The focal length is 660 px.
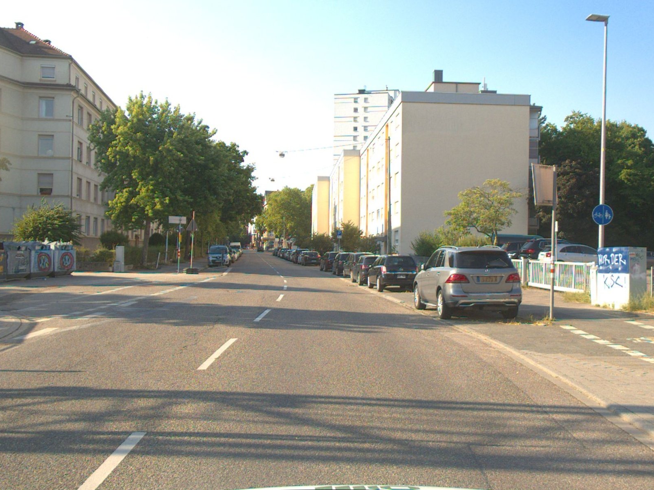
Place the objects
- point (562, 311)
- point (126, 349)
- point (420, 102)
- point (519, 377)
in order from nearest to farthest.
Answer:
point (519, 377) → point (126, 349) → point (562, 311) → point (420, 102)

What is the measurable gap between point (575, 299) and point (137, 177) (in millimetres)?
29445

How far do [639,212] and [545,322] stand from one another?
67.9m

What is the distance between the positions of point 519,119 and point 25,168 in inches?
1755

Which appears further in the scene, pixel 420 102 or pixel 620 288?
pixel 420 102

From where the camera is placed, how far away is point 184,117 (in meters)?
45.4

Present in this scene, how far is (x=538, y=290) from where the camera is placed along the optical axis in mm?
25658

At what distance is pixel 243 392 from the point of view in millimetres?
7096

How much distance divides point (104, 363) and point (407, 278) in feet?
62.5

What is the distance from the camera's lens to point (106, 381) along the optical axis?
7.68 m

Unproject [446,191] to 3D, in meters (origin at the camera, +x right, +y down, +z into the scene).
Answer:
(11.50, -4.86, 63.06)

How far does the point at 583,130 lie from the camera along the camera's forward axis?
6573 cm

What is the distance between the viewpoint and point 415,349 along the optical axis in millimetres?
10835

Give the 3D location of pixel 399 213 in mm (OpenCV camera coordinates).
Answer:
(7001, -2893, 63738)

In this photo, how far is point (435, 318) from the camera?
16541 millimetres

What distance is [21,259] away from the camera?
2936cm

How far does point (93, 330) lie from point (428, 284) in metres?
8.99

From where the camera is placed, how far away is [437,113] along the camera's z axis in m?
63.1

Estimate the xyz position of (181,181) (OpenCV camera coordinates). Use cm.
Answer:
(-942, -393, 4277)

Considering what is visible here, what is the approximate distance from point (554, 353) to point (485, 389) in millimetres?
3687

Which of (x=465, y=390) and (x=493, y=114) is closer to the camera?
(x=465, y=390)

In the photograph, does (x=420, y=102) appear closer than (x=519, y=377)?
No

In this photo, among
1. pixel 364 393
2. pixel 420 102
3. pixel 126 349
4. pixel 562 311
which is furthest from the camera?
pixel 420 102
